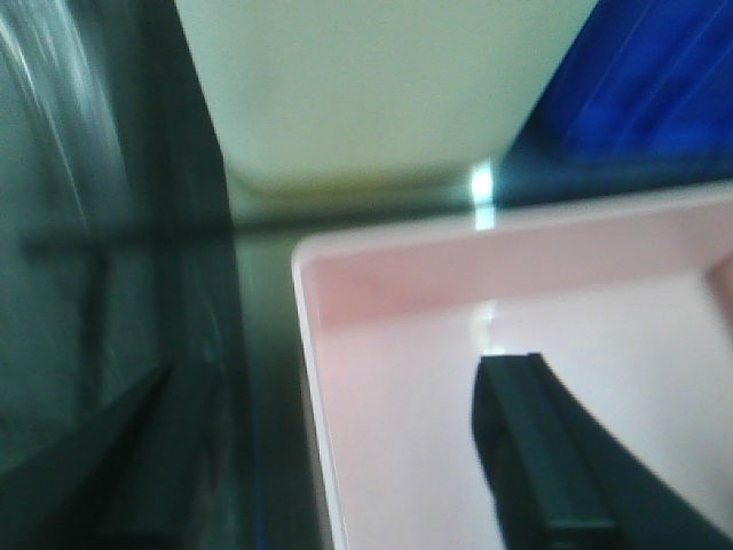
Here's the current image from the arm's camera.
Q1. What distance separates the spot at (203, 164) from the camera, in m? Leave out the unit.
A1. 0.455

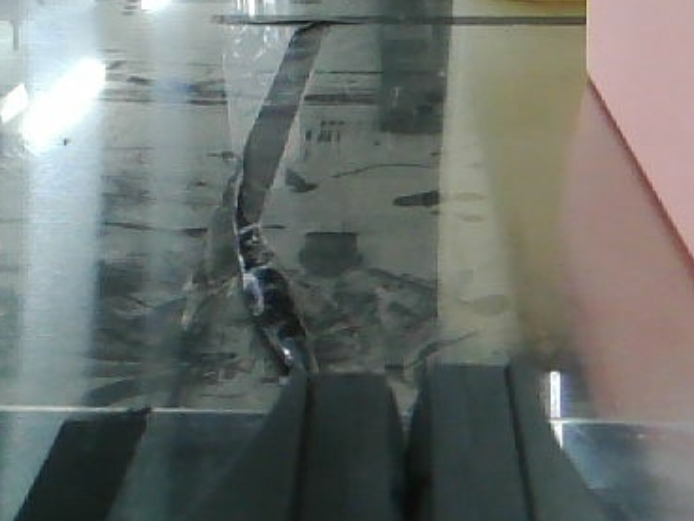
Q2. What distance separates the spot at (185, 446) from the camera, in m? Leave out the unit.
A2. 0.205

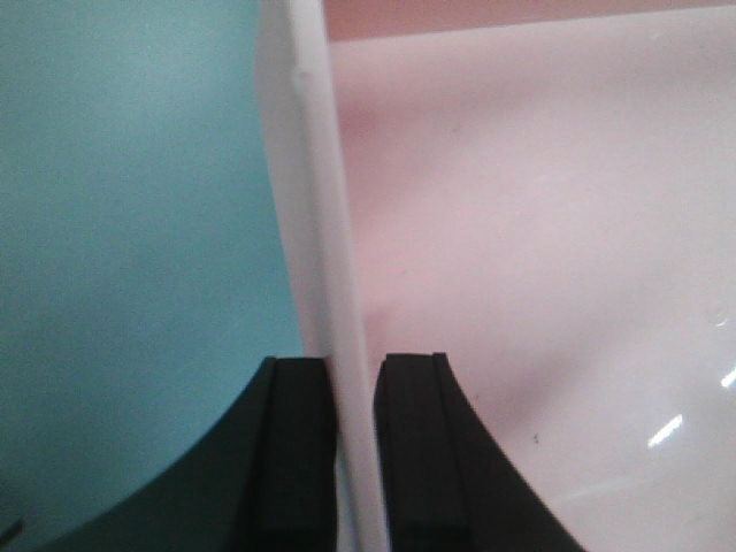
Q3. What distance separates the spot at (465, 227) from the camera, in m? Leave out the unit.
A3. 0.201

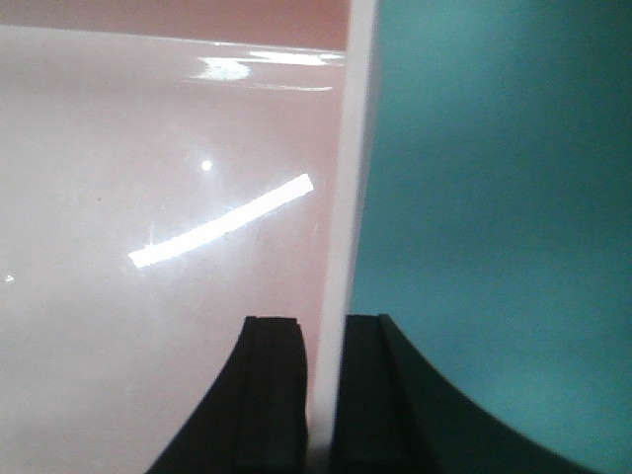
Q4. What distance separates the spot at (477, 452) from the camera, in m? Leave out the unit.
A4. 0.064

